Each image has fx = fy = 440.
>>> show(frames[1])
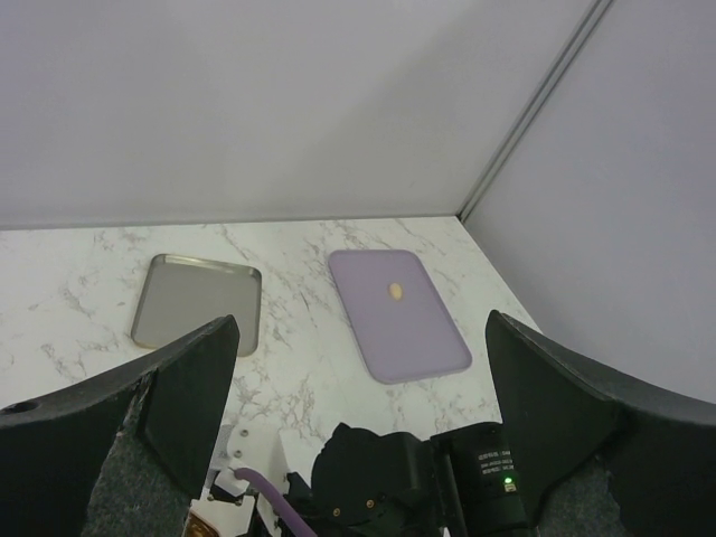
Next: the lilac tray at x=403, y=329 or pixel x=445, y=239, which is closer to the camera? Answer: The lilac tray at x=403, y=329.
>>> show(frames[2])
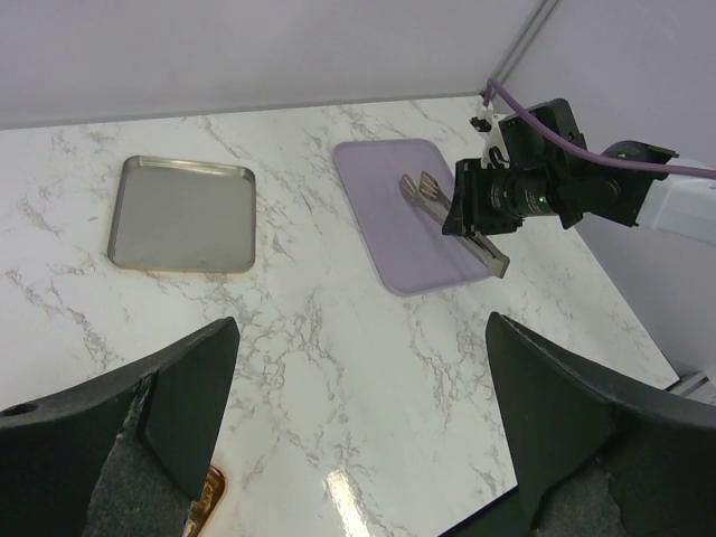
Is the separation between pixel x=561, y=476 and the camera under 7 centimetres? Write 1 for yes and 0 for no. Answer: 0
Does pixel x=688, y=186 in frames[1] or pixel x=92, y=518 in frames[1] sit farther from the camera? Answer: Pixel x=688, y=186 in frames[1].
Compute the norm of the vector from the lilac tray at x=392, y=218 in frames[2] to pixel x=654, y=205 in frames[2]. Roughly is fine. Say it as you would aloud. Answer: Forty centimetres.
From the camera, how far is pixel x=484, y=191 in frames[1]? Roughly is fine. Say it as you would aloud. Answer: One hundred fifteen centimetres.
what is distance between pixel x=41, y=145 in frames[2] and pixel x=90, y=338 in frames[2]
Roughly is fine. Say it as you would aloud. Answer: Thirty centimetres.
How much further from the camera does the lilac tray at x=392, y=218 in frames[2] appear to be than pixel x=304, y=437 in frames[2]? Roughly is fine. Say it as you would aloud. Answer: Twenty-one centimetres.
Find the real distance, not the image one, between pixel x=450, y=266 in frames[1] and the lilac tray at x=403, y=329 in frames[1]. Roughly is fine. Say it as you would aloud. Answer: Twenty-six centimetres.
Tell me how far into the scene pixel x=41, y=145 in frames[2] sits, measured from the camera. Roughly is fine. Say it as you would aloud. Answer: Sixty-one centimetres.
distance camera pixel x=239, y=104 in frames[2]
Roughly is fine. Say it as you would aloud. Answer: Seventy-six centimetres.
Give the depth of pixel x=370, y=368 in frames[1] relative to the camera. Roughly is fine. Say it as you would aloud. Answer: Seventy-five centimetres.
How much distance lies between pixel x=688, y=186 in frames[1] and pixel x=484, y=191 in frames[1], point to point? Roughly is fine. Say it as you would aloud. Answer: Forty-seven centimetres.
